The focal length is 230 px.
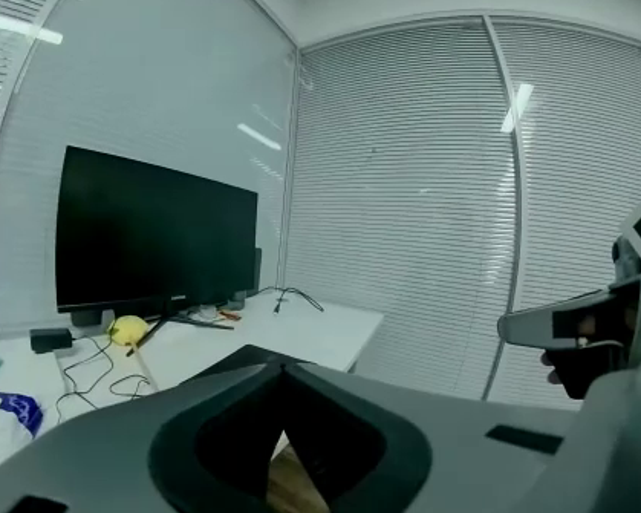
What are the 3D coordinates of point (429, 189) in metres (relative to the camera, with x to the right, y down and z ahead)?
(0.504, -0.304, 1.012)

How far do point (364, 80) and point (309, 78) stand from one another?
368mm

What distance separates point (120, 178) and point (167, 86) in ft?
1.481

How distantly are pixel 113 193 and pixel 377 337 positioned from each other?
1166 millimetres

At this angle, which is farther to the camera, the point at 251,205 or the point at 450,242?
the point at 450,242

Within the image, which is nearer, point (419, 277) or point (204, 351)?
point (204, 351)

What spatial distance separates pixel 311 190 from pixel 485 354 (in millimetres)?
1183

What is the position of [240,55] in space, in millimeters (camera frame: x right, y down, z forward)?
(-342, -962, 839)

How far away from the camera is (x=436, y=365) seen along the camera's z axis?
39.03 inches

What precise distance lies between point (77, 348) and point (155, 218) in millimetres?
371

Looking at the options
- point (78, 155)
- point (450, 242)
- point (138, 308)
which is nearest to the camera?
point (78, 155)

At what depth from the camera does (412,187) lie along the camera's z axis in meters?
1.042

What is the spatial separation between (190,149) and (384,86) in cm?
104.4

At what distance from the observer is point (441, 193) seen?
991 mm

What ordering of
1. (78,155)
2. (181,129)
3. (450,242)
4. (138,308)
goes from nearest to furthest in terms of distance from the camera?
1. (78,155)
2. (138,308)
3. (181,129)
4. (450,242)

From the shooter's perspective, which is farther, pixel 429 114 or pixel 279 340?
pixel 429 114

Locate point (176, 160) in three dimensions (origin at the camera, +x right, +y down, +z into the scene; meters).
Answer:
(-0.488, -0.339, 0.662)

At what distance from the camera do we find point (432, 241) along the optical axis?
3.314 feet

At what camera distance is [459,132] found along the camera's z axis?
94.5 cm

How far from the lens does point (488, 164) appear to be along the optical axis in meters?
0.903

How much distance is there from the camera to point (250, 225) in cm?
77.9

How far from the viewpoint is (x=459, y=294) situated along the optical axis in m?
0.964

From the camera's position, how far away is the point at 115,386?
0.279 metres
